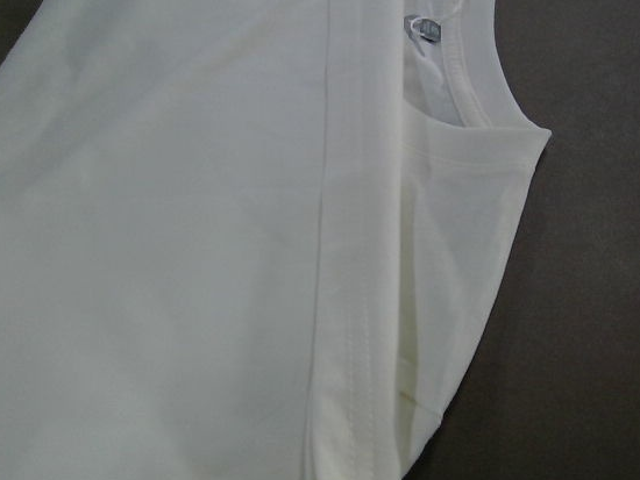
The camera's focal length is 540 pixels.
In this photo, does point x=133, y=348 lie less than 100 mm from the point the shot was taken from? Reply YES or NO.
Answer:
NO
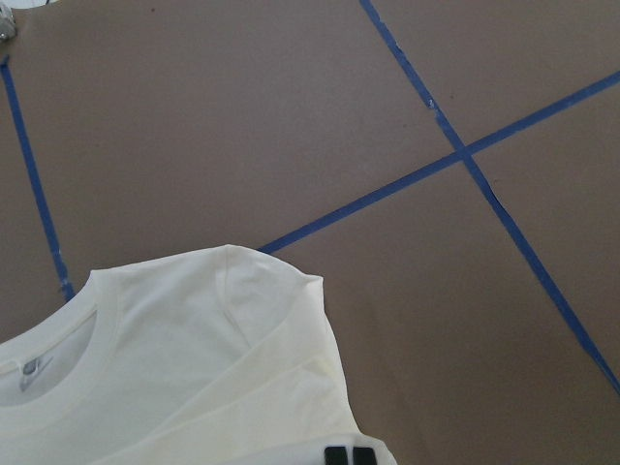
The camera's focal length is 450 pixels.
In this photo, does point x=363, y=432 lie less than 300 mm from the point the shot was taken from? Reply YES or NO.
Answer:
NO
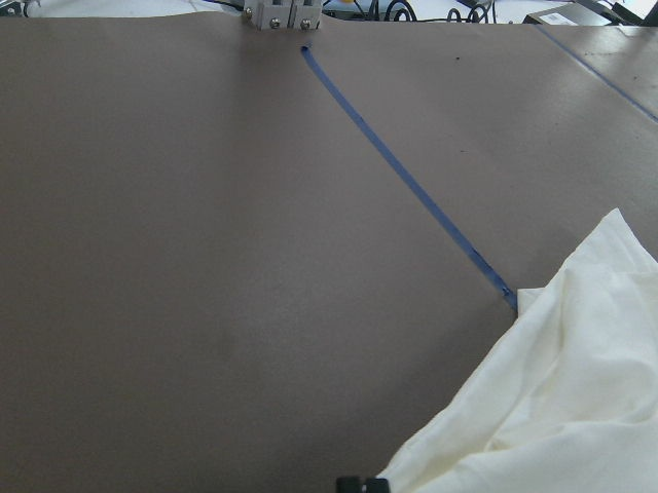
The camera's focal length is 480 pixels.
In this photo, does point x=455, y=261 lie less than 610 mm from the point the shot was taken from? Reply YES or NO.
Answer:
YES
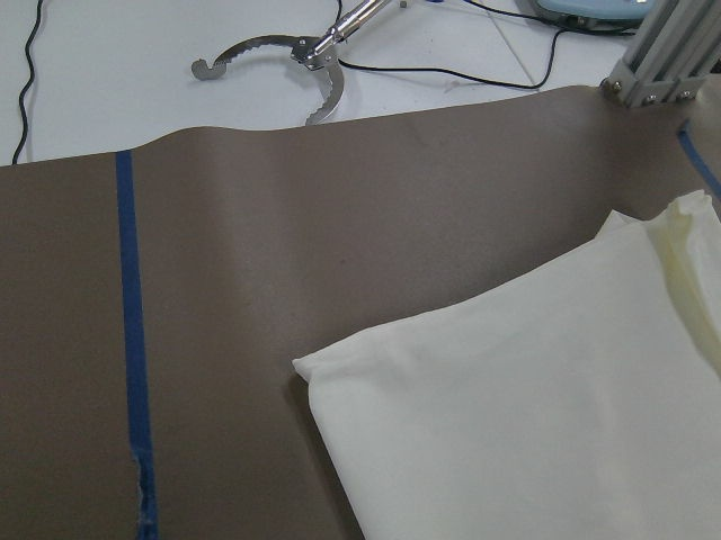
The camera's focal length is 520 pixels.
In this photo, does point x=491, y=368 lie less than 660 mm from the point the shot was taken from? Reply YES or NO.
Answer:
YES
